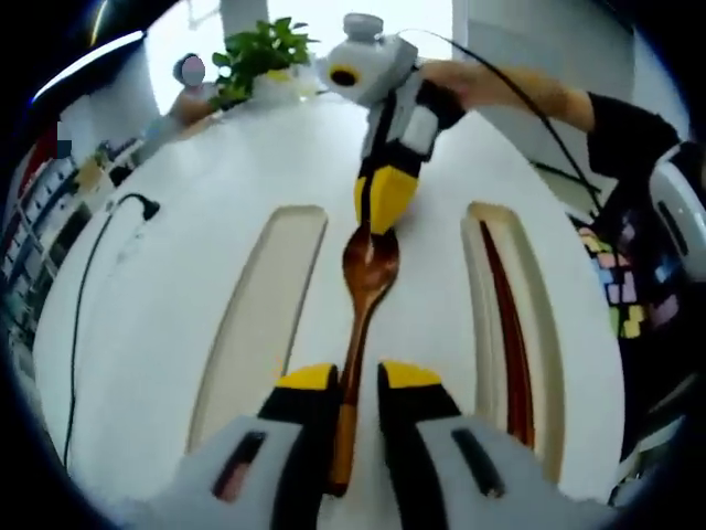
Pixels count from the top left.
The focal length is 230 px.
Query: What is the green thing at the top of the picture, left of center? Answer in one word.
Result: Plant
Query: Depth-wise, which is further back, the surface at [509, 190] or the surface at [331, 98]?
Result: the surface at [331, 98]
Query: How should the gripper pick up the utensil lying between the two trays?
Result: Close the jaws gently around its narrow handle and lift it straight up.
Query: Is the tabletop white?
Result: Yes, it's white.
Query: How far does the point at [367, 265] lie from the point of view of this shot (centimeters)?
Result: The depth is 16.0 centimetres.
